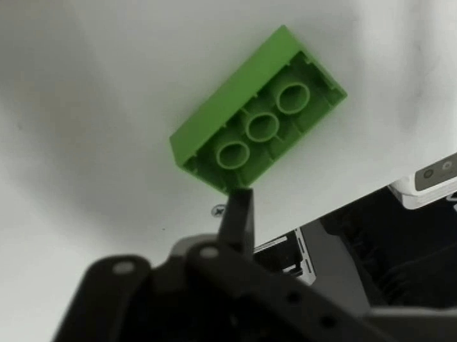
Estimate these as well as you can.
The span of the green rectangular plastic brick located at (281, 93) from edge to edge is 3.7 centimeters.
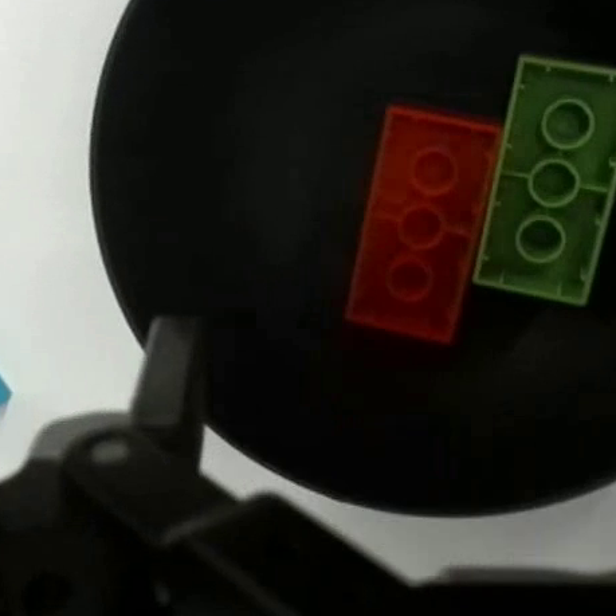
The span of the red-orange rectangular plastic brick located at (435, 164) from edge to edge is 3.2 centimeters.
